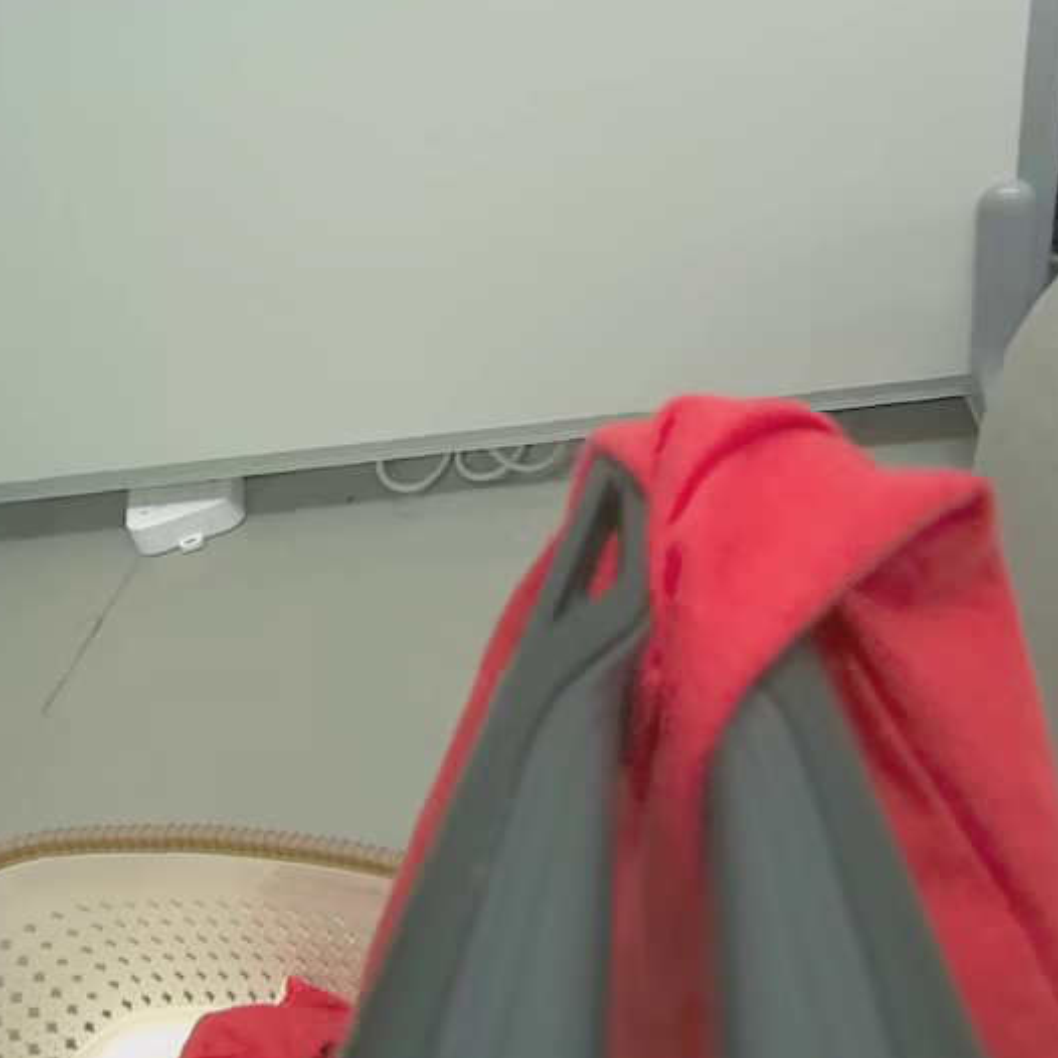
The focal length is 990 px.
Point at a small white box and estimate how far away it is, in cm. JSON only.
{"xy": [186, 511], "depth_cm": 84.2}
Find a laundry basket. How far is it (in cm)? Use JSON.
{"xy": [51, 964], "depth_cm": 48.0}
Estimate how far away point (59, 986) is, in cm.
48.7
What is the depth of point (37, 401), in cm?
77.1
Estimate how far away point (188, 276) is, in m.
0.703
